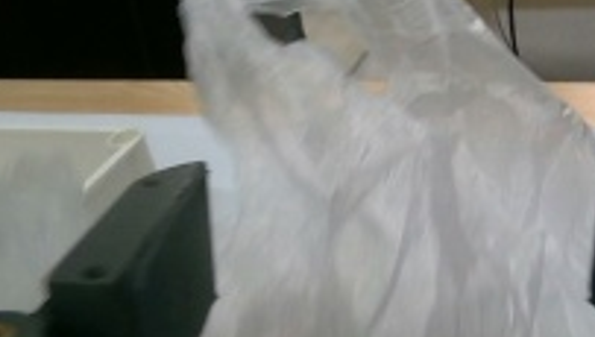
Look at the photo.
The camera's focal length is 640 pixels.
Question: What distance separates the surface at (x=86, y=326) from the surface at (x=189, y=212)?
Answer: 2.6 cm

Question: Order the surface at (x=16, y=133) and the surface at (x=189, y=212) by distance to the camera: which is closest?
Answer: the surface at (x=189, y=212)

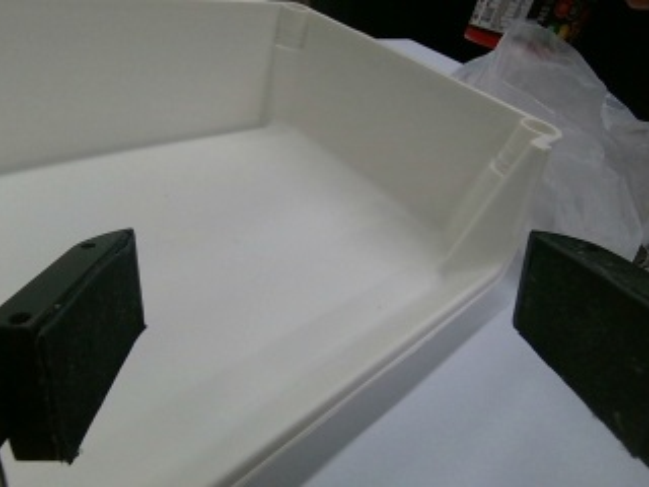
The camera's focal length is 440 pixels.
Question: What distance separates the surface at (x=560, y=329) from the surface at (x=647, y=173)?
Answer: 20.2 cm

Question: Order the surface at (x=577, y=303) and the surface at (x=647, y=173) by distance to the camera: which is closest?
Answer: the surface at (x=577, y=303)

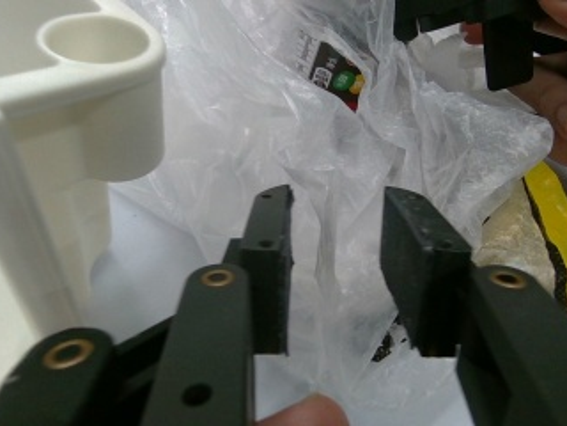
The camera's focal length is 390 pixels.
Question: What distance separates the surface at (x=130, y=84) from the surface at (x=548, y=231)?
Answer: 11.4 cm

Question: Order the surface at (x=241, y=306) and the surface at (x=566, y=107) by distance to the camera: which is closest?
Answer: the surface at (x=241, y=306)

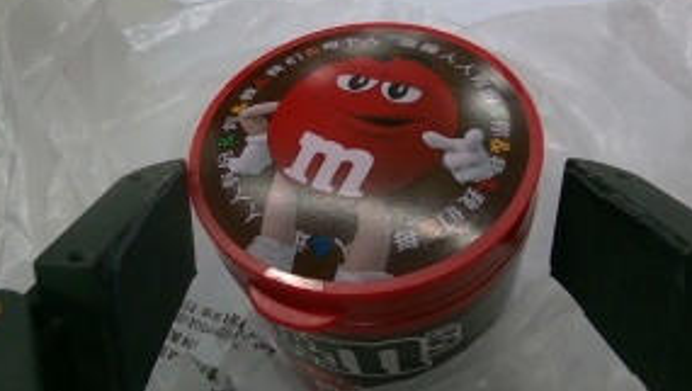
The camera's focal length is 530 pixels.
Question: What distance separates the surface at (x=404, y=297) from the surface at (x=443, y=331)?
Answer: 1.4 cm

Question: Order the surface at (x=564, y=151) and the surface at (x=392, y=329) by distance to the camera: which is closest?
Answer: the surface at (x=392, y=329)

